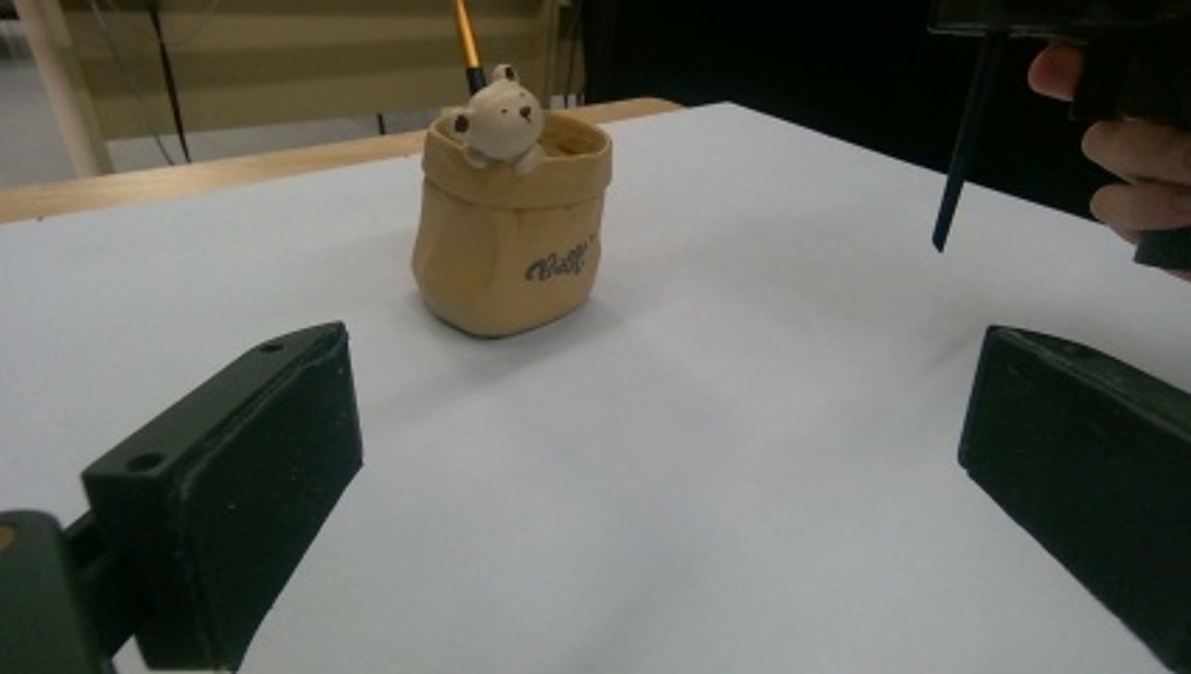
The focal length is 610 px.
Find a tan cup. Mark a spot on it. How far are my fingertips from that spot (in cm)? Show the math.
Where the fingertips would meet: pixel (648, 347), depth ≈ 11.2 cm
Tan cup: pixel (507, 245), depth ≈ 23.6 cm
Ahead = object depth - fingertip depth = 23.6 - 11.2 = 12.4 cm
Right of the fingertips ≈ -4.4 cm
Down from the fingertips ≈ -3.7 cm
Total distance = √(ahead² + right² + down²) = √(12.4² + (-4.4)² + (-3.7)²) = 13.7 cm
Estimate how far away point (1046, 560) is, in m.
0.20
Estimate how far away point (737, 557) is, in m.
0.19
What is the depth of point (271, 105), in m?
1.43
